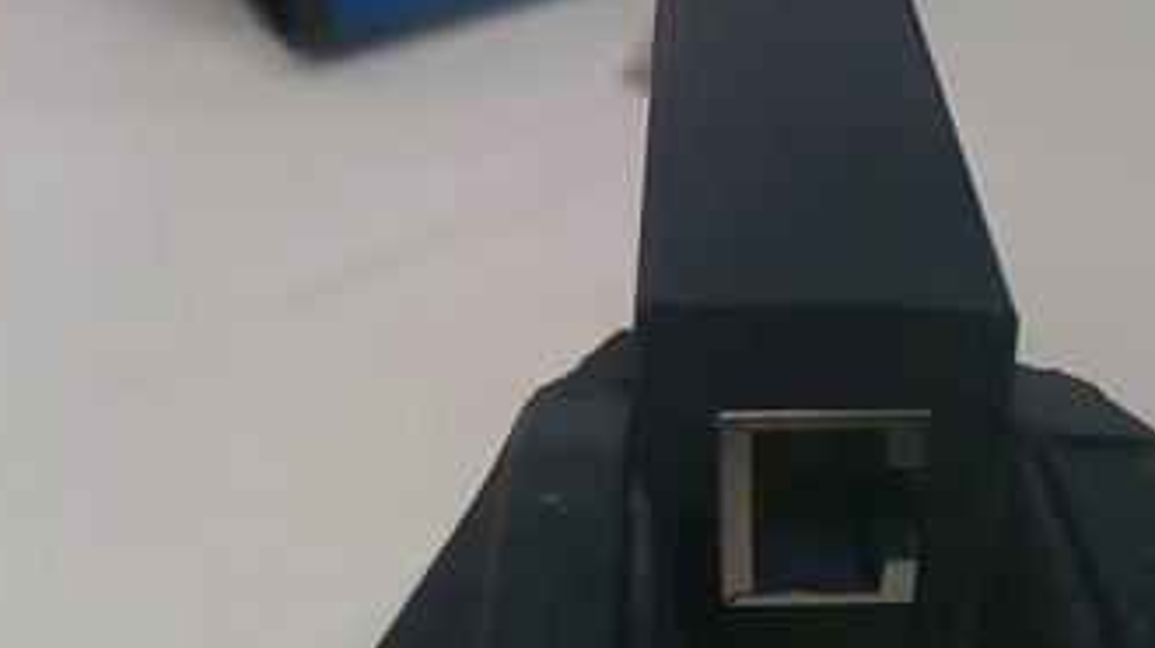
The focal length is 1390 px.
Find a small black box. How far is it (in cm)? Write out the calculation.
Pixel: (824, 320)
Edge pixels: (638, 464), (1002, 464)
Size in pixels = 1002 - 638 = 364 px
Actual size: about 1.9 cm
Distance = focal length * actual size / size in pixels = 1390 * 1.9 / 364 = 7.3 cm
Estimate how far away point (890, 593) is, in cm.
7.6
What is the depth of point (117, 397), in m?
0.21
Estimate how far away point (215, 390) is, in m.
0.21
